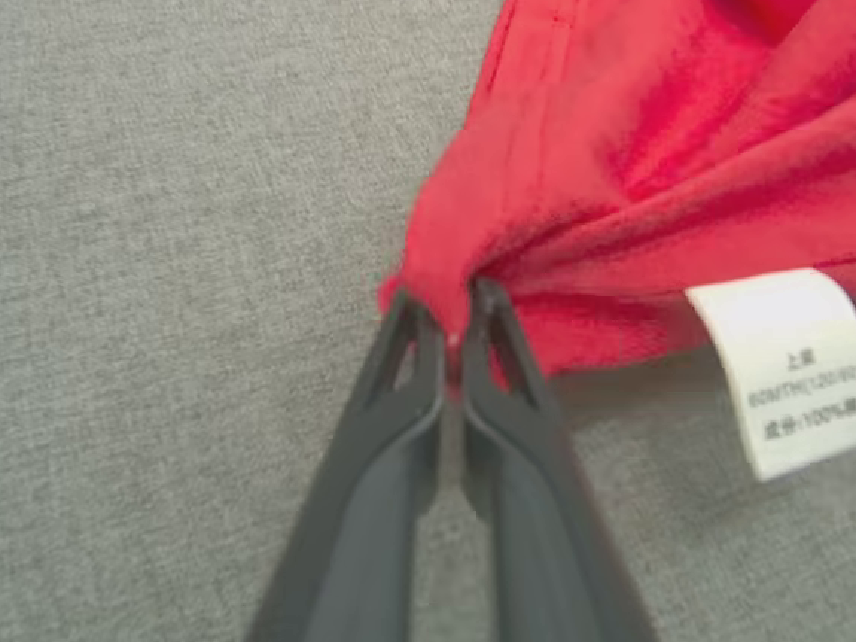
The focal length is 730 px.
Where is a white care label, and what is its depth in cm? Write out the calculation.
Location: (788, 370)
Opposite edges: (762, 276), (828, 458)
Size in the image = sqrt((828 - 762)^2 + (458 - 276)^2) = 194 px
True size ≈ 3.0 cm
Depth = focal length * true size / size in the image = 730 * 3.0 / 194 = 11.3 cm
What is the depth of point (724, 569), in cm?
13.1
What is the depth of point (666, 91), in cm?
18.3
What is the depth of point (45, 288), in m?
0.15
